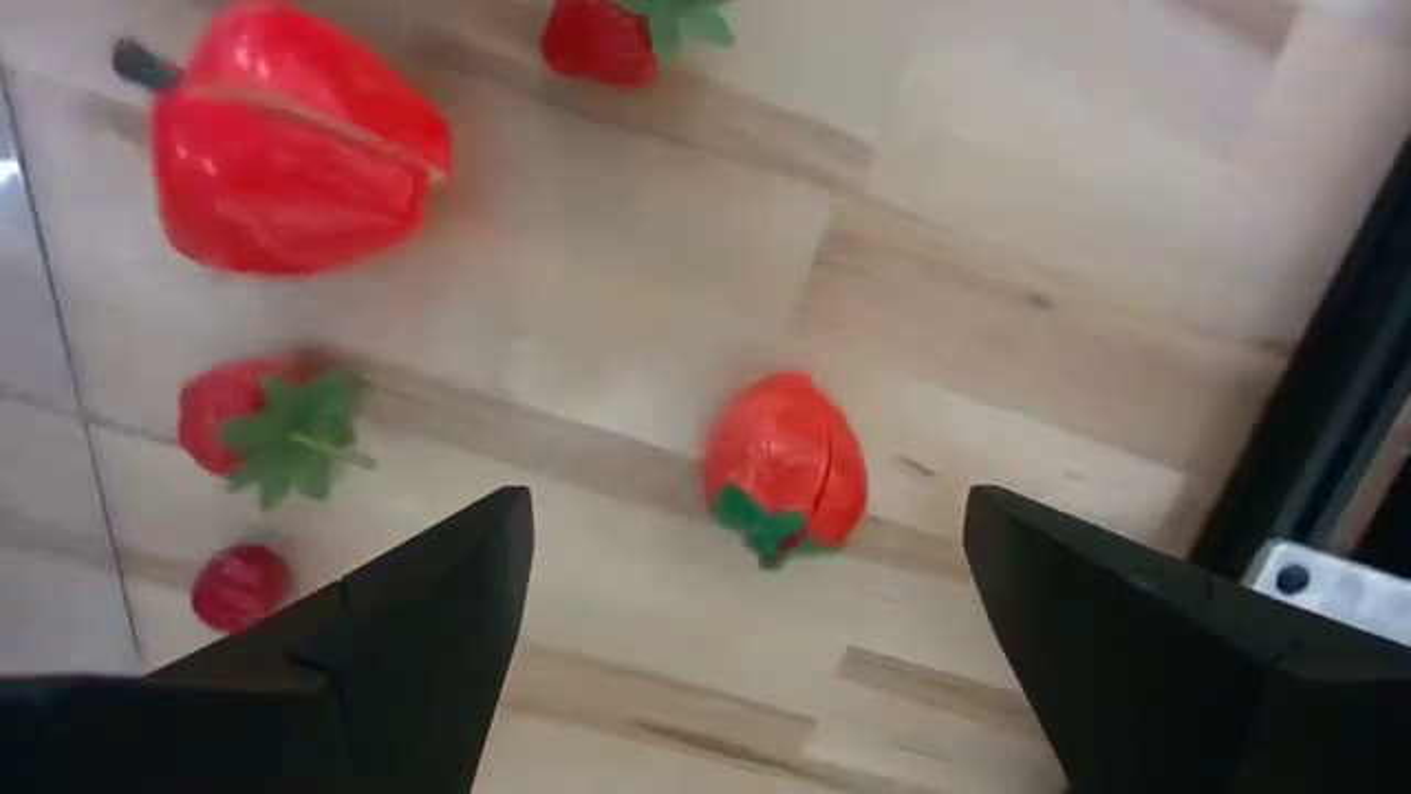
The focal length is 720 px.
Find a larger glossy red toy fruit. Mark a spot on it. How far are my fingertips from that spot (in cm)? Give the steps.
Where the fingertips would meet: at (772, 518), depth: about 10.9 cm
Larger glossy red toy fruit: at (296, 144), depth: about 14.3 cm
Ahead = object depth - fingertip depth = 14.3 - 10.9 = 3.4 cm
Right of the fingertips: about -9.2 cm
Down from the fingertips: about -6.9 cm
Straight-line distance = sqrt(ahead^2 + right^2 + down^2) = sqrt(3.4^2 + (-9.2)^2 + (-6.9)^2) = 12.0 cm
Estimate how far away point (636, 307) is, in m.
0.203
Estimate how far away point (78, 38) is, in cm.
17.9
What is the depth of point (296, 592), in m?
0.215
